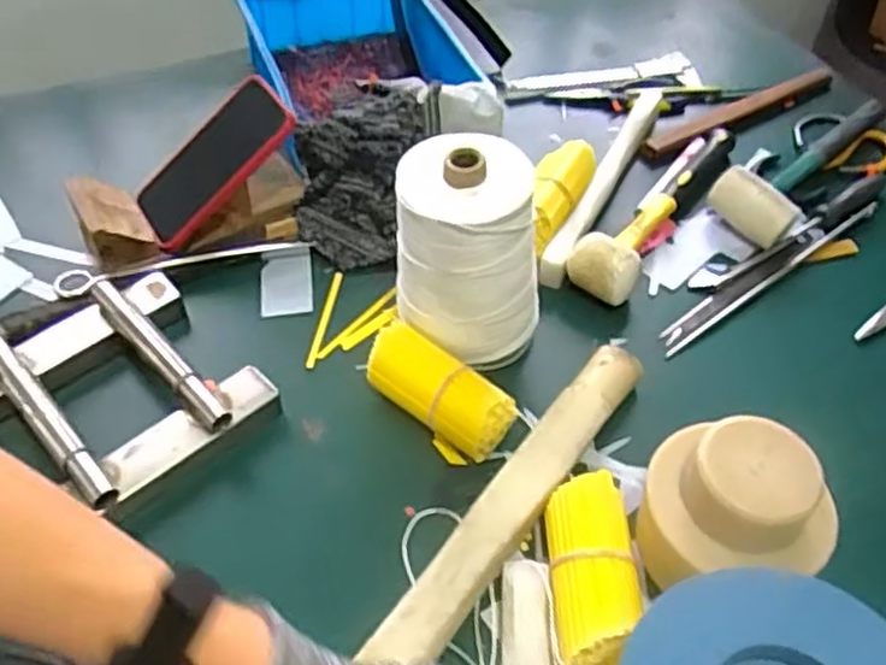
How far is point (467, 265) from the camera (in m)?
0.592
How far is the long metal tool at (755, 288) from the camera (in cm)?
75.4
